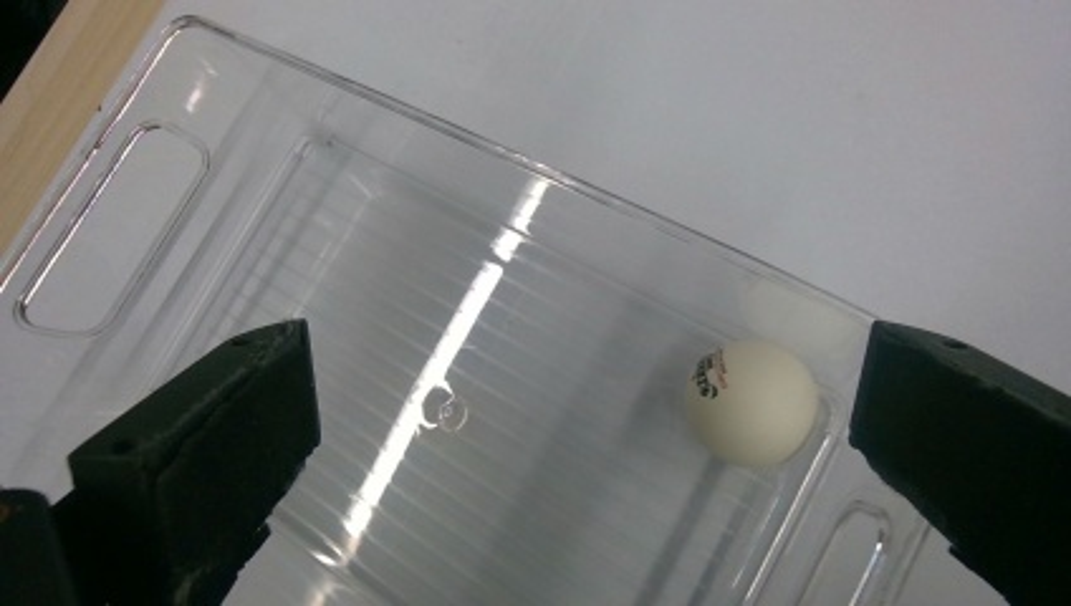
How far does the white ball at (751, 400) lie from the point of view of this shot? 6.3 in
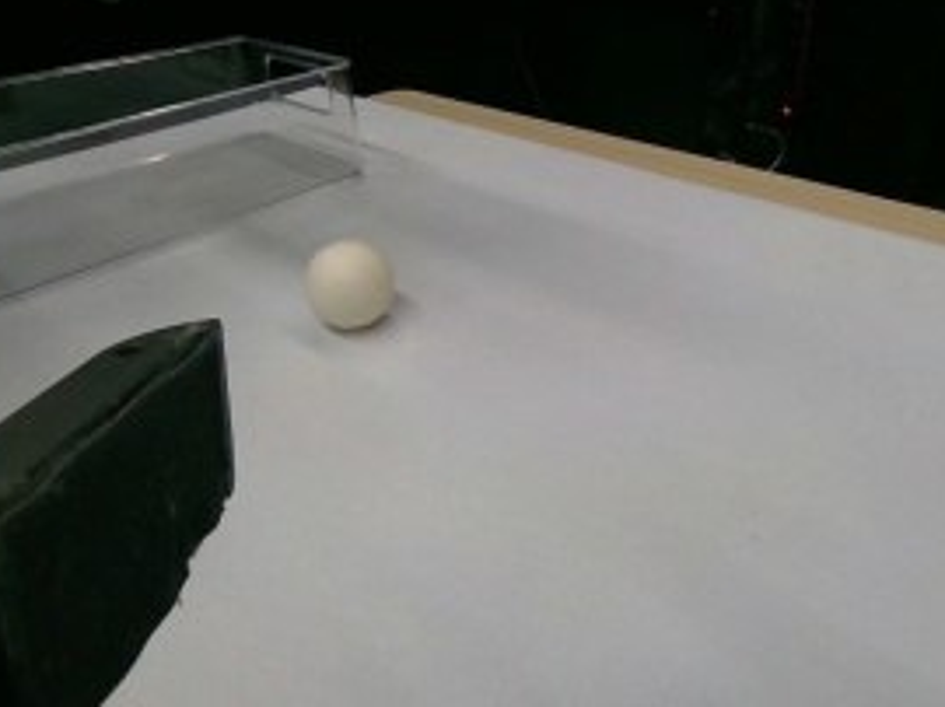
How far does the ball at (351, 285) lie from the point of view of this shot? 13.0 in
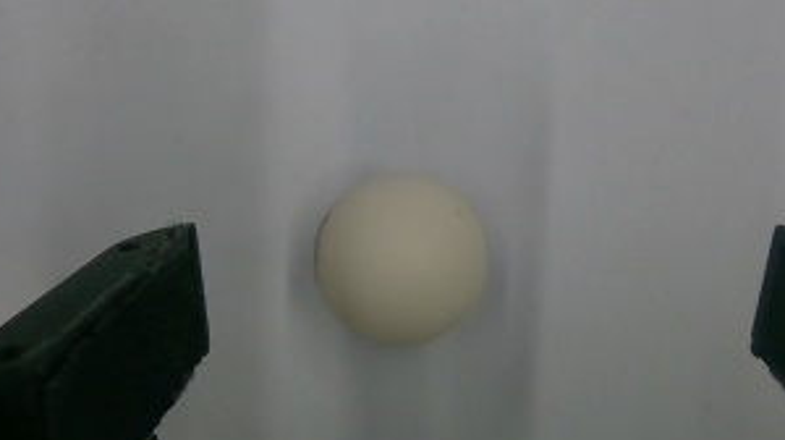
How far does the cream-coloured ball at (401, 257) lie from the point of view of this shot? 4.6 in
